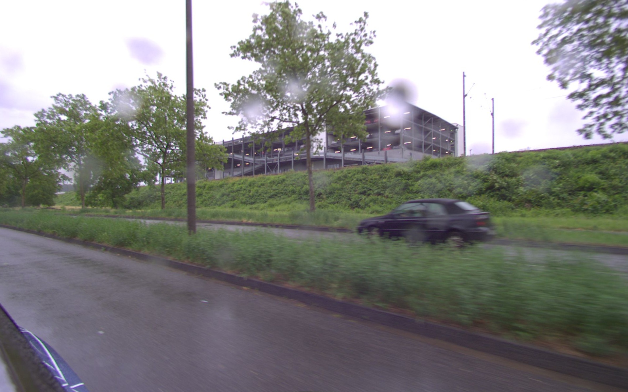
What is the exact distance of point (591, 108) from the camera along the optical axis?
10.5 metres

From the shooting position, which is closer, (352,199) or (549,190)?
(549,190)

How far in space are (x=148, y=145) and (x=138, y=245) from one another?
25.1 metres

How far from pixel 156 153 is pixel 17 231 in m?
13.2

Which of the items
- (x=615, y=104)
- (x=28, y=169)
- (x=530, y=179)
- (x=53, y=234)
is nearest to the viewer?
(x=615, y=104)

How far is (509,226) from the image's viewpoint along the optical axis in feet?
25.9

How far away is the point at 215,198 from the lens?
5277 centimetres

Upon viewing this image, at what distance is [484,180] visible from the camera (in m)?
27.0

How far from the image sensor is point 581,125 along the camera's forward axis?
35.0ft

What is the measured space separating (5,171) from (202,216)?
45830mm

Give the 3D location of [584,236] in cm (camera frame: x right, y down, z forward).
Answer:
(786, 115, 932)

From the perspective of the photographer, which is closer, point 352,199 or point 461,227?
point 461,227

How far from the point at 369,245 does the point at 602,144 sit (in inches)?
930

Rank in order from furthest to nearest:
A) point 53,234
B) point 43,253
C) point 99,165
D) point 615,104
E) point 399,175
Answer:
point 99,165 > point 399,175 > point 53,234 > point 615,104 > point 43,253

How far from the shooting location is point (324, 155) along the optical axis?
74327 millimetres

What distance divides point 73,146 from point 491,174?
38961 millimetres

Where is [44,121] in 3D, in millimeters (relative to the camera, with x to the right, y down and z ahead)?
(-28114, -7633, 34622)

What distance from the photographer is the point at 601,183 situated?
21.2m

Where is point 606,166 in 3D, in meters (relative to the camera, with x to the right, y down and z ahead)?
(20.40, -1.89, 22.35)

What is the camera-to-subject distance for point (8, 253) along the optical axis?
31.0 ft

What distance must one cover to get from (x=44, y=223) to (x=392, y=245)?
50.4 feet

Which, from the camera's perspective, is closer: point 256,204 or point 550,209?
point 550,209

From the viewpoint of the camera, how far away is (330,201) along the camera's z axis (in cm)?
3459
